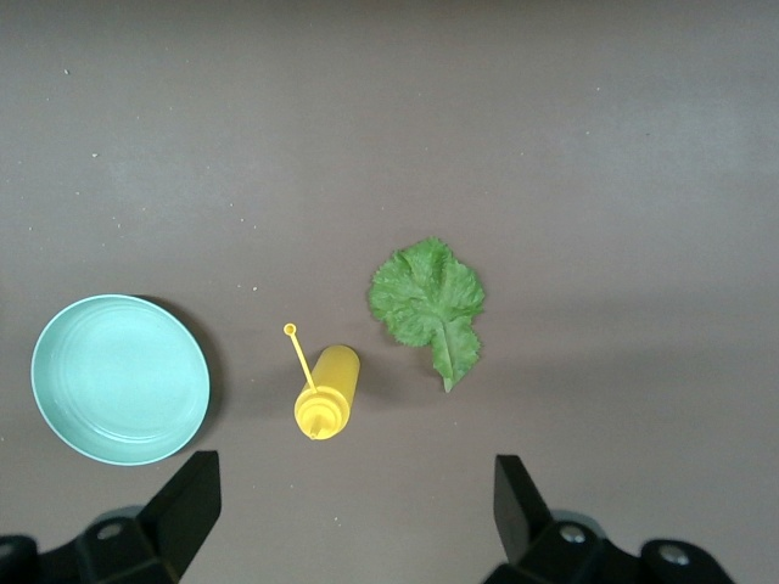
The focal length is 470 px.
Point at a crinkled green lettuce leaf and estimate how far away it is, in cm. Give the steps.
Position in the image: (430, 297)
Opposite edges: (389, 259), (480, 352)
Size in the image = sqrt((480 - 389)**2 + (352 - 259)**2) = 130 px
Physical size ~ 14.7 cm
Depth = focal length * physical size / size in the image = 470 * 14.7 / 130 = 53.1 cm
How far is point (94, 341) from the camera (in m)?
0.534
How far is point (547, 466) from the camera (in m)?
0.561
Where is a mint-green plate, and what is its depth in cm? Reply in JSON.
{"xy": [119, 381], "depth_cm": 54.3}
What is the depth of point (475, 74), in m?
0.495
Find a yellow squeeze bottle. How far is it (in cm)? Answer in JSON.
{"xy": [330, 392], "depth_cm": 40.7}
